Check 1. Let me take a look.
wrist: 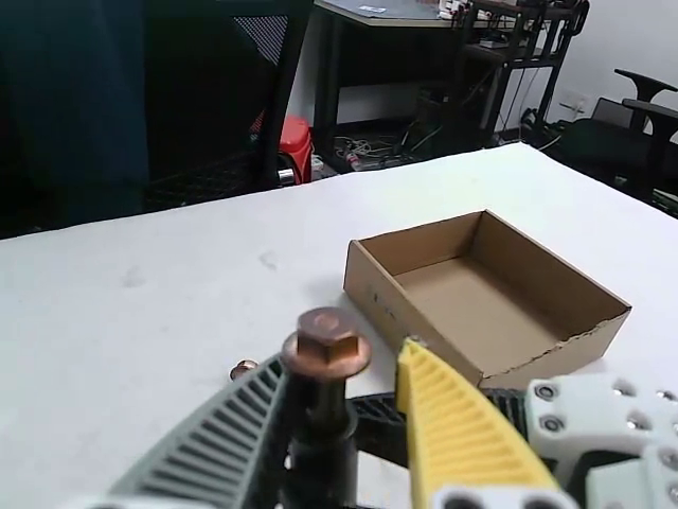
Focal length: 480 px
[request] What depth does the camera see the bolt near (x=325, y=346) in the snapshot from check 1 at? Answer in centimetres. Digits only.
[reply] 10.7
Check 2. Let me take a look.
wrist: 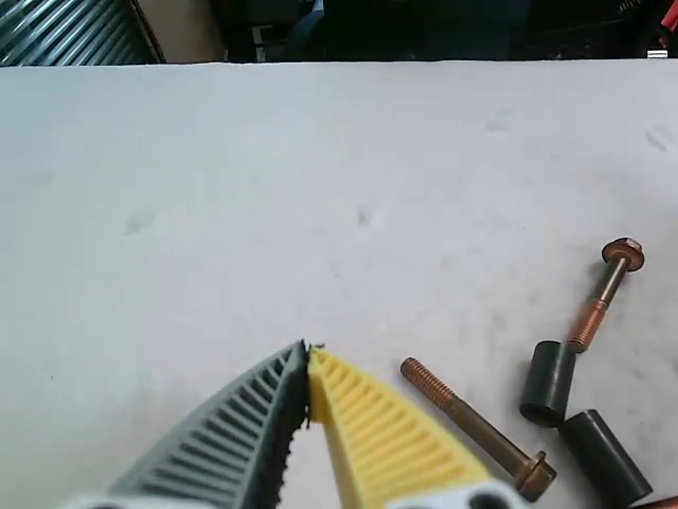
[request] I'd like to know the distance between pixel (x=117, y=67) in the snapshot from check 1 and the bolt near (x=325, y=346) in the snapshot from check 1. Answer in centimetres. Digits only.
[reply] 50.9
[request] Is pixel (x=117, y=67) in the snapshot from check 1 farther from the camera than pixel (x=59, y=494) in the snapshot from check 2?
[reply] Yes.
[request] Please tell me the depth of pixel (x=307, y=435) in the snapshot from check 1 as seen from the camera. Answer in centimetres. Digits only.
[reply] 11.8
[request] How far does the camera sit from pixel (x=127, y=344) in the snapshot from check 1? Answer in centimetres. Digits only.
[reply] 36.1
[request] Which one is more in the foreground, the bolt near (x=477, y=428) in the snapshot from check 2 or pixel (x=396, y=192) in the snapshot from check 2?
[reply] bolt near (x=477, y=428) in the snapshot from check 2
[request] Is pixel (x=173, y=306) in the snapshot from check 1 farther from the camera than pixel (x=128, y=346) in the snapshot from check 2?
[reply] Yes.
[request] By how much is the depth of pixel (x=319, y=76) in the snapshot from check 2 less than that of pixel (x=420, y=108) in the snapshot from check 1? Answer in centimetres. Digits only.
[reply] 224.8
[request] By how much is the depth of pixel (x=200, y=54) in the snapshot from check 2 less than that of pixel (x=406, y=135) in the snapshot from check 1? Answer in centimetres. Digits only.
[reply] 101.3
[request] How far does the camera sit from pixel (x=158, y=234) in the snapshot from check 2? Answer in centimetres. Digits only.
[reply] 31.7
